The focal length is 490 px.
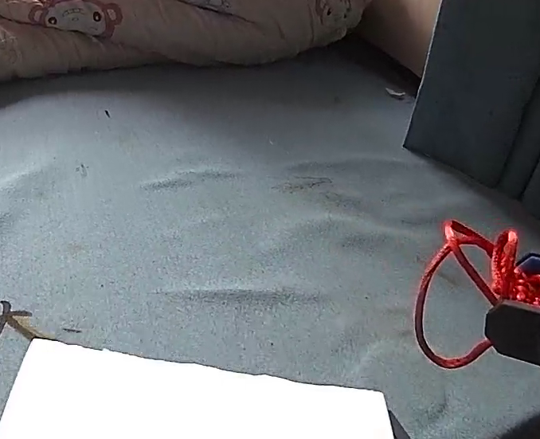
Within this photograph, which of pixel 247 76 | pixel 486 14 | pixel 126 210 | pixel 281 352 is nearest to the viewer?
pixel 281 352

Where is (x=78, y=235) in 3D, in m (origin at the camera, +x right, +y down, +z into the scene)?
(-0.125, 0.008, 0.305)

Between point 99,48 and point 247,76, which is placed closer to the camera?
point 99,48

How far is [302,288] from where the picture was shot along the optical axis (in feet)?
1.000

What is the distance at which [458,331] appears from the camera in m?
0.302

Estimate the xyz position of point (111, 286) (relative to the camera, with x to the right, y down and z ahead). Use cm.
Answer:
(-9.1, 3.8, 27.2)

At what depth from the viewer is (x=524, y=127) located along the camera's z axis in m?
0.471

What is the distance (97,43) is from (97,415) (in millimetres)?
549

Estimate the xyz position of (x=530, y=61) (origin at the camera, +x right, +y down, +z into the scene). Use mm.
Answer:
(265, -167, 431)

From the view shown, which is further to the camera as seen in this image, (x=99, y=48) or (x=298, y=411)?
(x=99, y=48)

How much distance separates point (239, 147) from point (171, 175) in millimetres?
85

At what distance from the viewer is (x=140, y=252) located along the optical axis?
30.2cm

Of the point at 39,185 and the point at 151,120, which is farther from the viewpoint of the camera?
the point at 151,120

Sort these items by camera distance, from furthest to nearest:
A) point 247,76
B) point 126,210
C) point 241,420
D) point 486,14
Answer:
point 247,76, point 486,14, point 126,210, point 241,420

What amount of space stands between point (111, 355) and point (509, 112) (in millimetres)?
490

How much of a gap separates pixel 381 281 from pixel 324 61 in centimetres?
52.3

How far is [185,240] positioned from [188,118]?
7.96 inches

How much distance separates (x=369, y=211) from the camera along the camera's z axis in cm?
39.8

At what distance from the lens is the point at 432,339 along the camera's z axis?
290 millimetres

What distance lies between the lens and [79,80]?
53.0 centimetres

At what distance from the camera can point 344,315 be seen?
0.956 ft

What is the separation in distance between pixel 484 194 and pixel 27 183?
0.435 m

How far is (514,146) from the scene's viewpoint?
48.5cm
